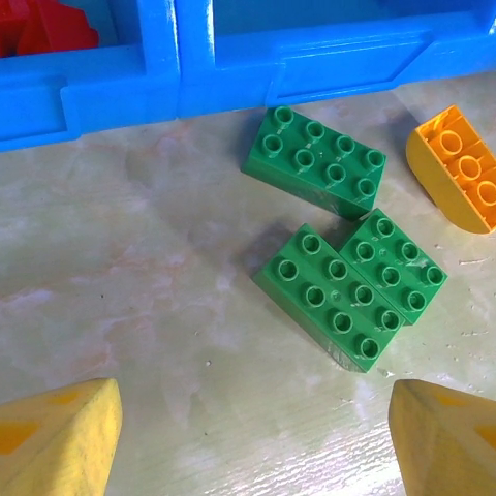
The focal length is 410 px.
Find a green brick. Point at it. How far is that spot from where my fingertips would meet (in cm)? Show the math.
Where the fingertips would meet: at (254, 374), depth ≈ 9.5 cm
Green brick: at (315, 162), depth ≈ 19.0 cm
Forward = object depth - fingertip depth = 19.0 - 9.5 = 9.5 cm
Right of the fingertips ≈ 3.0 cm
Down from the fingertips ≈ -7.0 cm
Total distance = √(forward² + right² + down²) = √(9.5² + 3.0² + (-7.0)²) = 12.2 cm
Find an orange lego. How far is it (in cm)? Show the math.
Location: (453, 164)
Edges: (431, 196), (491, 152)
Size in the image = √((491 - 431)² + (196 - 152)²) = 74 px
Actual size ≈ 3.7 cm
Distance = focal length · actual size / size in the image = 410 · 3.7 / 74 = 20.5 cm
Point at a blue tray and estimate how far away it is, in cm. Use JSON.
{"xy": [14, 102], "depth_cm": 13.7}
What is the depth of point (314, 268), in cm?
17.8
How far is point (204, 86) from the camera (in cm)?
15.6
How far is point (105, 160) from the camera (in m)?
0.188
